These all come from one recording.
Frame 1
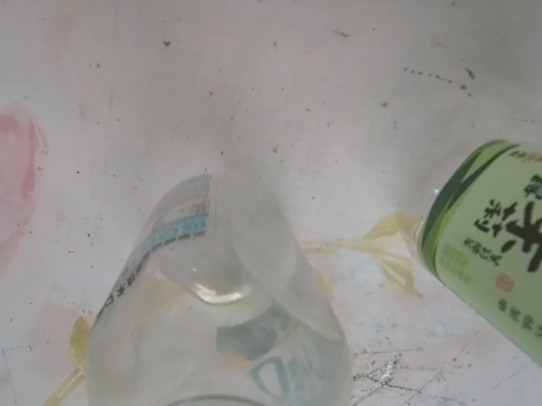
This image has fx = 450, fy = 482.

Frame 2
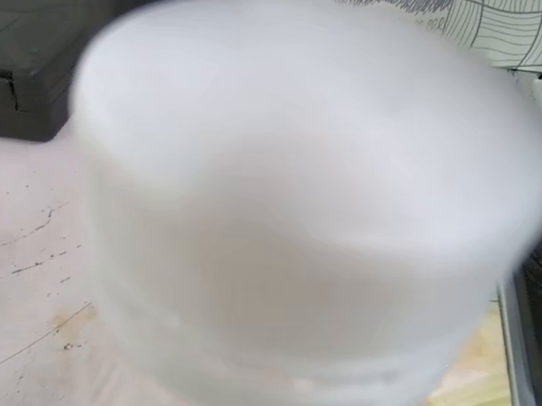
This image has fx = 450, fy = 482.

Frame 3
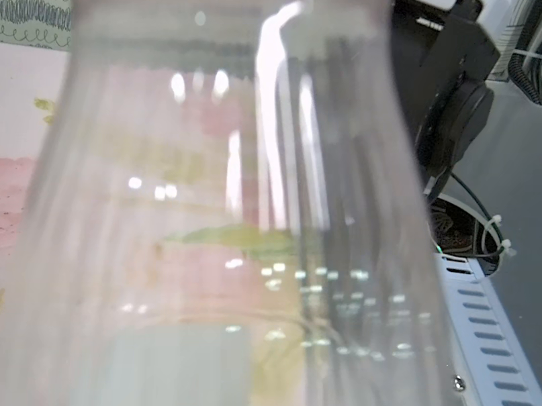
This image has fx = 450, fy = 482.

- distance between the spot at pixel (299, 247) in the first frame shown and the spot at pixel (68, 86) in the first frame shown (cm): 13.2
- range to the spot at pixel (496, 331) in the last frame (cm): 31.1
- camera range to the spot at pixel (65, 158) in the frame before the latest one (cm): 38.4
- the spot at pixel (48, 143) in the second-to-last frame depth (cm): 39.8
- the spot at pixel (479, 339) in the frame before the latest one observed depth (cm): 28.8
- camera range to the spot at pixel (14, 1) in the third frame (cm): 55.5
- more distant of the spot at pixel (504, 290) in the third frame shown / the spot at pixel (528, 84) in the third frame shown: spot at pixel (528, 84) in the third frame shown
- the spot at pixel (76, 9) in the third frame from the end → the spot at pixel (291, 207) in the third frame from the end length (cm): 12.9
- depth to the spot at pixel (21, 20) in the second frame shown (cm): 43.5
